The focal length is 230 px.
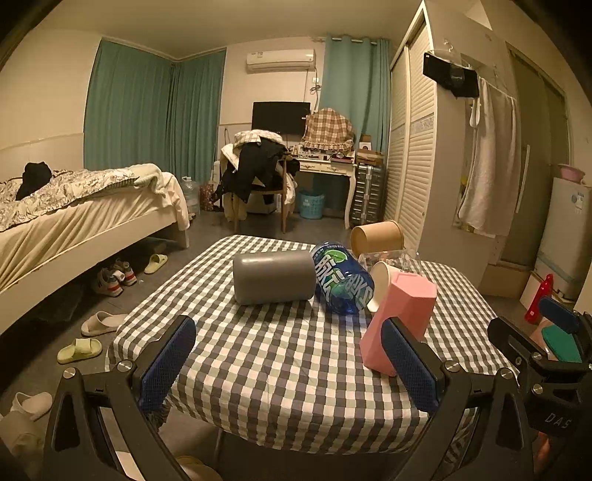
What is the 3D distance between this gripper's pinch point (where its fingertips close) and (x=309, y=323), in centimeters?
15.5

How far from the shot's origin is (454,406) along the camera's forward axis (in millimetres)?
42

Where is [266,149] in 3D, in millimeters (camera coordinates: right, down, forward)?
(-155, -773, 1570)

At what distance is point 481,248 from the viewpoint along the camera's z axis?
3.592 feet

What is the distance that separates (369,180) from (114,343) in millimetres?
2384

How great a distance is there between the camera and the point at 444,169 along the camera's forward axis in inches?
39.49

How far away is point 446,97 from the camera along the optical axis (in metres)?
0.818

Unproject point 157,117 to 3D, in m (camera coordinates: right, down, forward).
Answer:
(-1.956, -2.047, 2.576)

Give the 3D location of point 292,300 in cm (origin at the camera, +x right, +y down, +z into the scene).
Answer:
(0.7, 6.4, 30.3)

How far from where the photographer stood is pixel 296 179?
107.11 inches

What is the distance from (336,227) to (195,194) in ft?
5.702

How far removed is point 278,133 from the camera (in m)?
2.545

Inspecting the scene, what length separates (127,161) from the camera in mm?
2309

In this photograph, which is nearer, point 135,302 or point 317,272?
point 317,272

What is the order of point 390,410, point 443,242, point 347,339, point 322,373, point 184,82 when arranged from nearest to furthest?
point 390,410 → point 322,373 → point 347,339 → point 443,242 → point 184,82

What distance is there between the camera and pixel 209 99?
102.83 inches

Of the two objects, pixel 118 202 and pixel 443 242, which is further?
pixel 443 242

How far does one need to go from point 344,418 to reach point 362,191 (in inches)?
92.26

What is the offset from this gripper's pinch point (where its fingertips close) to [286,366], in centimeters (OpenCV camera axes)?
(0.0, 7.8, 7.7)

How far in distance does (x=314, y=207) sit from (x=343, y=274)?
239.4cm

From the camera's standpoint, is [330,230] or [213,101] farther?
[213,101]

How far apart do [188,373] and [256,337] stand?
87 mm

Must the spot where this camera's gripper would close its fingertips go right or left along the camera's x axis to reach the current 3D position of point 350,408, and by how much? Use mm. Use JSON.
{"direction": "right", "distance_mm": 56}

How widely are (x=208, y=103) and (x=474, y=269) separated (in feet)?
11.958

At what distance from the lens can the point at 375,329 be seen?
204mm

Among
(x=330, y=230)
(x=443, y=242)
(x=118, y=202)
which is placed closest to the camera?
(x=118, y=202)

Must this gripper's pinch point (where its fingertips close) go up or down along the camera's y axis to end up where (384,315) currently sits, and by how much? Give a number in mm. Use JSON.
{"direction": "down", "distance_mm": 23}
